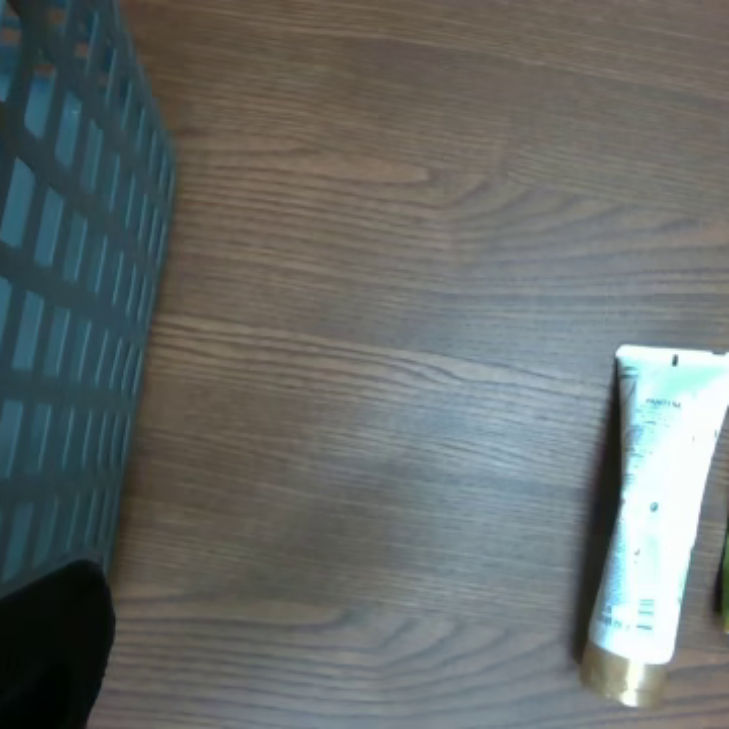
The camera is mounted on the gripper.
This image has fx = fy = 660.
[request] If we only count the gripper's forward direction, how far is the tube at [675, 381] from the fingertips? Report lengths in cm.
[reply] ~28.2 cm
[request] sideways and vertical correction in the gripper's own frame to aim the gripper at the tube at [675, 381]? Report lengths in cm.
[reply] right 13.8 cm, down 11.1 cm
